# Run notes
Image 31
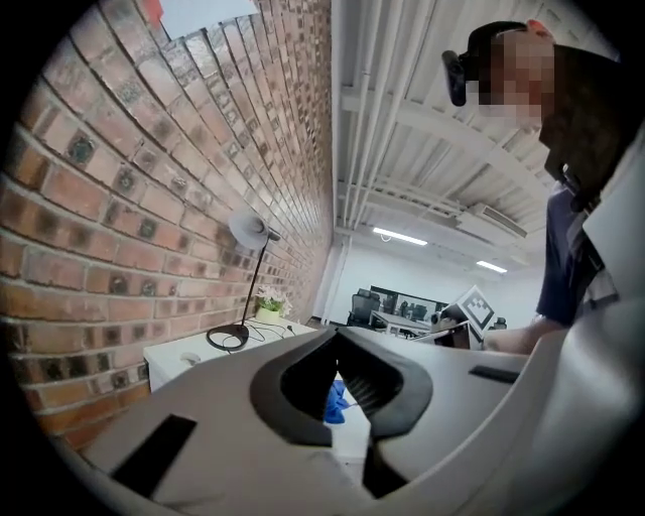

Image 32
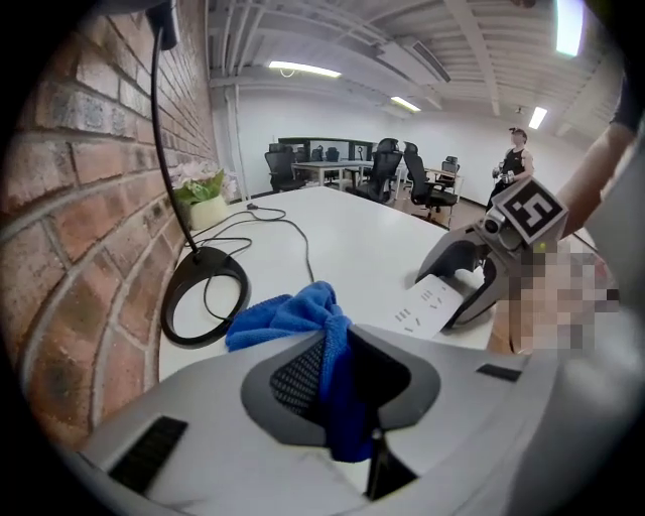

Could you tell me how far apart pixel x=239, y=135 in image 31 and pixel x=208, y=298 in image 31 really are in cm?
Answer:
49.6
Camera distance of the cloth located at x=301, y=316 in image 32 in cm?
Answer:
11.5
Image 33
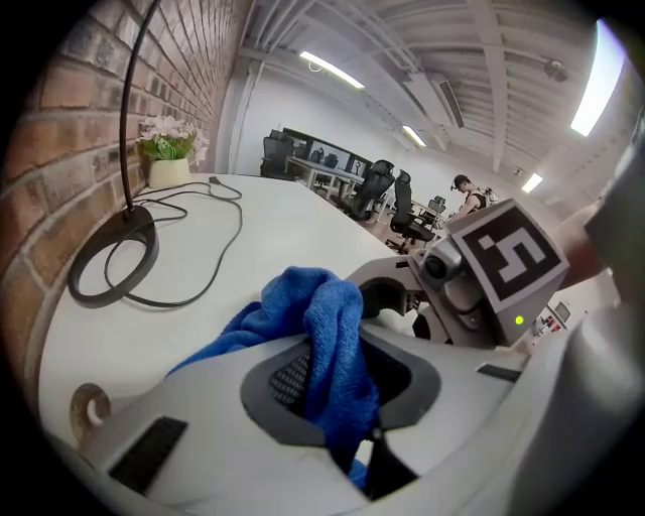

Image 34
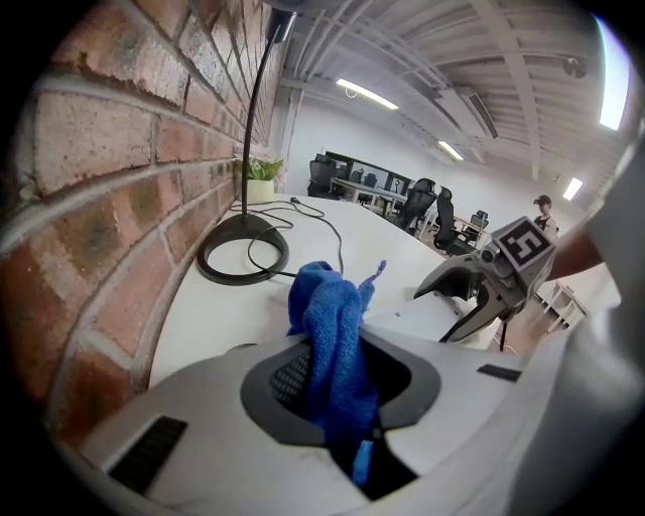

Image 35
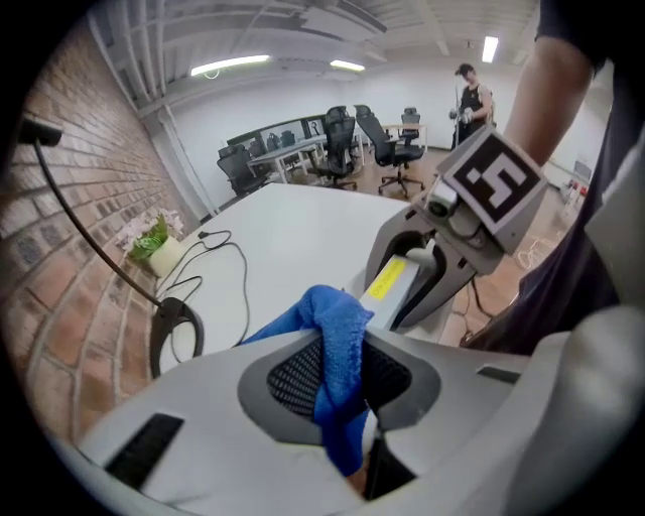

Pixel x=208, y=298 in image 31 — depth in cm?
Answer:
37.5
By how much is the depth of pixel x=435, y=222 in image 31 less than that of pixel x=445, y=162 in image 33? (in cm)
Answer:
101.5
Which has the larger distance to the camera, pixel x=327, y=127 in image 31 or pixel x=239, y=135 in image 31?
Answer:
pixel x=327, y=127 in image 31
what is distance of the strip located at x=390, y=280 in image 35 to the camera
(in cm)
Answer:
13.8
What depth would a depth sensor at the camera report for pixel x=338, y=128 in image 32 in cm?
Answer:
335.2
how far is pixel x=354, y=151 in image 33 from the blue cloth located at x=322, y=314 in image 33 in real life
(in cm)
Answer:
474.2
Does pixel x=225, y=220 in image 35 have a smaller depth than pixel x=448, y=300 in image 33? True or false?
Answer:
false
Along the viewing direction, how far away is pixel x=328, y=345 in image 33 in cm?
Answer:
7.7
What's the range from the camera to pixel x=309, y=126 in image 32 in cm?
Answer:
300.4
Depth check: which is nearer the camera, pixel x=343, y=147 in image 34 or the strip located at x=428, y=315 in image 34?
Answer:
strip located at x=428, y=315 in image 34
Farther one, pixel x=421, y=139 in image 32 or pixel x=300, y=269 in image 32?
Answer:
pixel x=421, y=139 in image 32
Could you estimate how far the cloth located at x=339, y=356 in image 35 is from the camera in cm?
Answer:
8.0
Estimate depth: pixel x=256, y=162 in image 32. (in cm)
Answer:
281.2
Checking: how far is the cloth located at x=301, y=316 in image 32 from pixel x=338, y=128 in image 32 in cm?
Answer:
461.3
